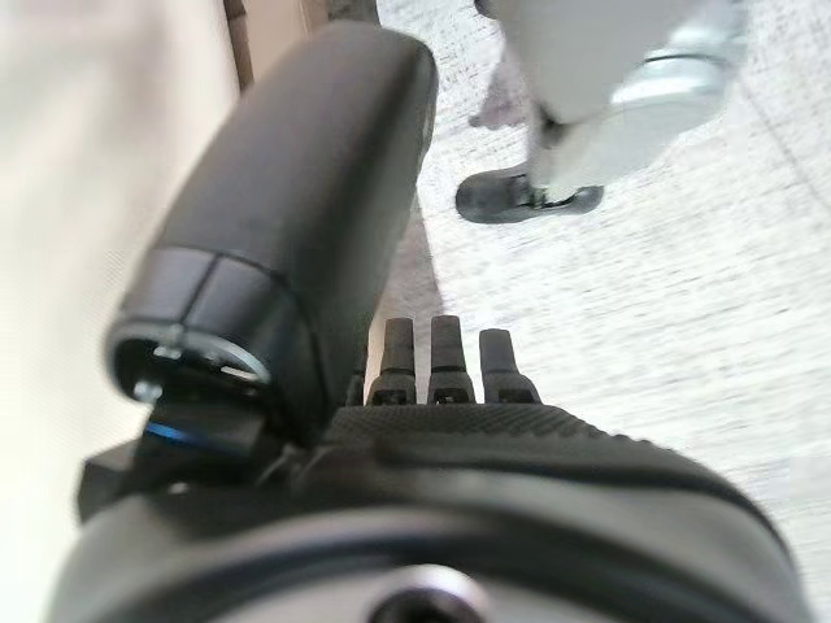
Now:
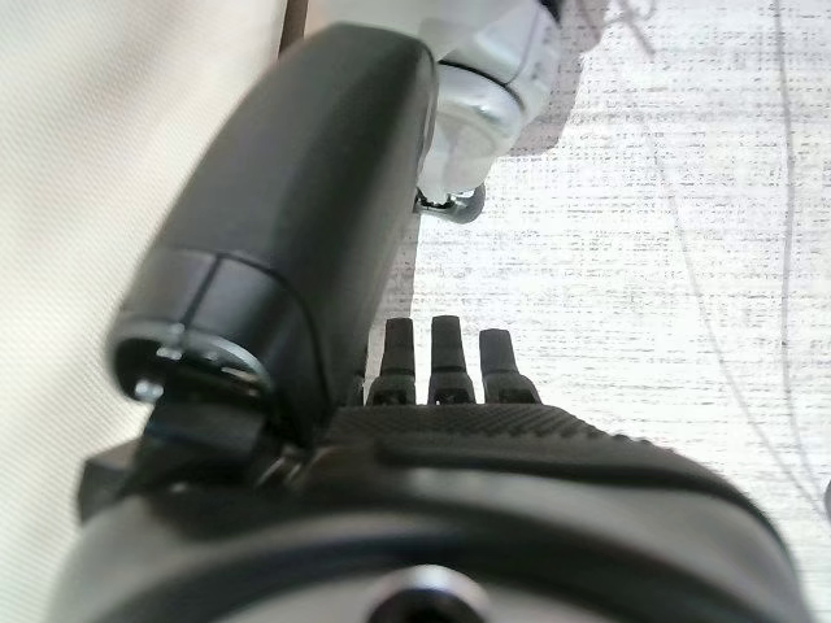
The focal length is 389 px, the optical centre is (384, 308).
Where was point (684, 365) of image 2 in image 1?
[744, 279]
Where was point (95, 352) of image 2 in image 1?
hidden
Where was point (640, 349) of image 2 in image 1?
[688, 279]
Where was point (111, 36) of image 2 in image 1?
[125, 217]
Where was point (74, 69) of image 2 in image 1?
[111, 245]
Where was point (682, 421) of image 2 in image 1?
[766, 337]
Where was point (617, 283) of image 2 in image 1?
[636, 224]
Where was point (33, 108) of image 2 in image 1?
[94, 278]
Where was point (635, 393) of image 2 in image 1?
[702, 325]
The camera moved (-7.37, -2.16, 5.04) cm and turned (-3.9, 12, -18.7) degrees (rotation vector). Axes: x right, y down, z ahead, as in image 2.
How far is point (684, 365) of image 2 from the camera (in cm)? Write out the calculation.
In image 1: (744, 279)
Lens distortion: small
Without the rotation = (744, 279) rotated by (3.9, -12, 18.7) degrees = (612, 347)
Disparity in x = 612 - 684 = -72 px
Pixels from centre = 612 - 384 = 228 px
Depth = (focal length × move right - pixels from centre × move ahead) / disparity = (389 × (-7.37) - 228 × 5.04) / (-72) = (-2866.93 - 1149.12) / (-72) = -4016.05 / (-72) = 55.8 cm
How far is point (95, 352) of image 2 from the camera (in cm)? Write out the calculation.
In image 1: hidden, so can't triangulate
Depth by eye ≈ 17.9 cm
